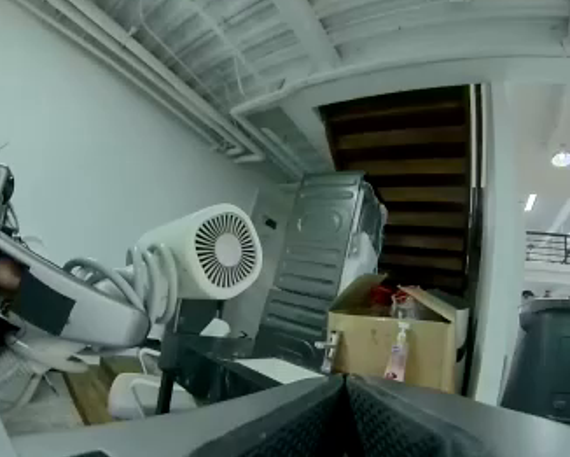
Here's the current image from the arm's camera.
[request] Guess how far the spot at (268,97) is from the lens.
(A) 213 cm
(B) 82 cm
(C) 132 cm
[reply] (A) 213 cm
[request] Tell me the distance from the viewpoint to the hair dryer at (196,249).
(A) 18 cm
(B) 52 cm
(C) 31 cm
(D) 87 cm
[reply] (A) 18 cm
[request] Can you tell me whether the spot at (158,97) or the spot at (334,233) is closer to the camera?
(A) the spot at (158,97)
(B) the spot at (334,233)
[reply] (B) the spot at (334,233)
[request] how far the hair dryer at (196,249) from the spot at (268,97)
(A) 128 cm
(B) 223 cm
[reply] (B) 223 cm
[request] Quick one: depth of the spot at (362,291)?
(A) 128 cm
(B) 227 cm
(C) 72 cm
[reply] (A) 128 cm
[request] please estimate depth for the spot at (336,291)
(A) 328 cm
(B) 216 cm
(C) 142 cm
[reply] (C) 142 cm
